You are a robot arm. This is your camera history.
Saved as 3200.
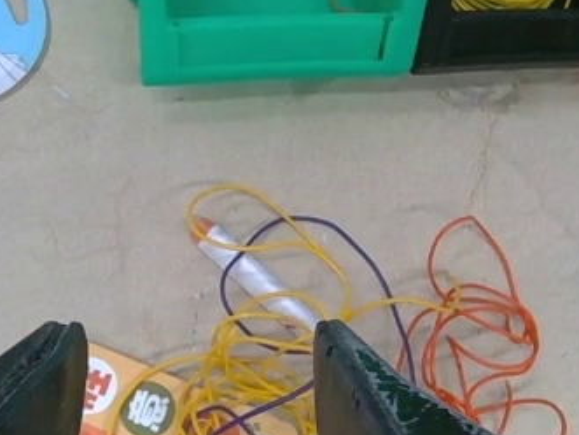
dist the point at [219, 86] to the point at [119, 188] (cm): 7
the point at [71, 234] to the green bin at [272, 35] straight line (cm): 12
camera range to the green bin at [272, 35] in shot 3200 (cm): 31
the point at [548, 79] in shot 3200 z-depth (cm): 39
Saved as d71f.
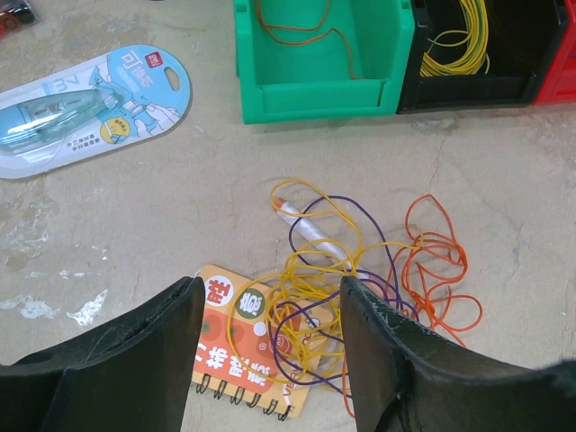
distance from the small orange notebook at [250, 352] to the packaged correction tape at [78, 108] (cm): 22
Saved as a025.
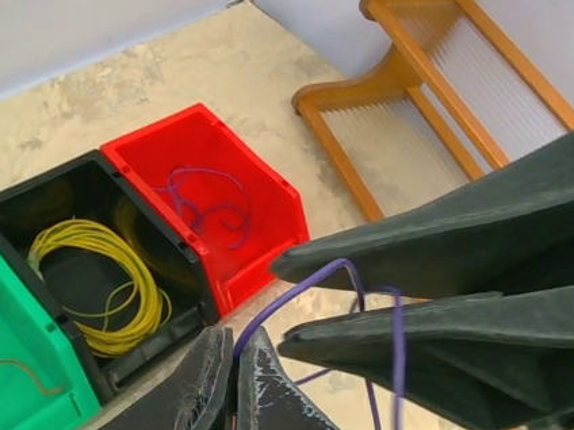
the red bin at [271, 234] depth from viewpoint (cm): 58
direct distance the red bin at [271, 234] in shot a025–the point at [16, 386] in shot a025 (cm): 26
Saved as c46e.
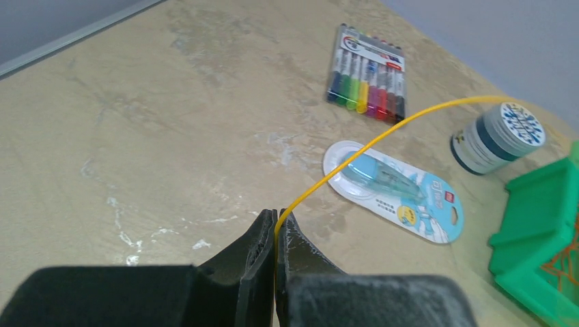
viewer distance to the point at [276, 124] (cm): 30
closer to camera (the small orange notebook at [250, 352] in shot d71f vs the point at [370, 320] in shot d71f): point at [370, 320] in shot d71f
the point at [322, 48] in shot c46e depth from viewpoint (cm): 38
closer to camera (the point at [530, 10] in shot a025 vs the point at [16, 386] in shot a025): point at [16, 386] in shot a025
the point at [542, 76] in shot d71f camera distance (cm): 30
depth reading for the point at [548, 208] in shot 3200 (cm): 37
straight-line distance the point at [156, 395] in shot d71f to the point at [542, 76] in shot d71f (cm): 35
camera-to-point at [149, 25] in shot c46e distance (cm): 31
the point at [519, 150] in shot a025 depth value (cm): 67
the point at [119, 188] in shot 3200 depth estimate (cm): 33
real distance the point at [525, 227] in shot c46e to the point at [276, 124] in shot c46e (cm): 27
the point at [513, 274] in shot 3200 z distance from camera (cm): 36
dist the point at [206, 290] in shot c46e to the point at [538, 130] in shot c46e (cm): 40
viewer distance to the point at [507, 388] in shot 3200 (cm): 34
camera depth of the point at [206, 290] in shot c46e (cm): 4
